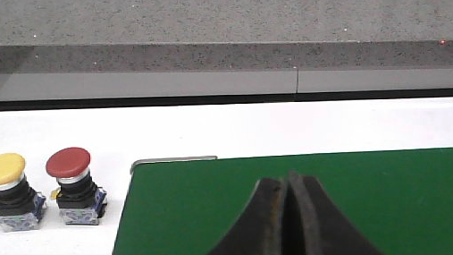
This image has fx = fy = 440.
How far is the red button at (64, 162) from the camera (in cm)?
38.8
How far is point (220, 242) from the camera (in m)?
0.084
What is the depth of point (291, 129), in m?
0.564
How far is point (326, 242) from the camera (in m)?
0.082
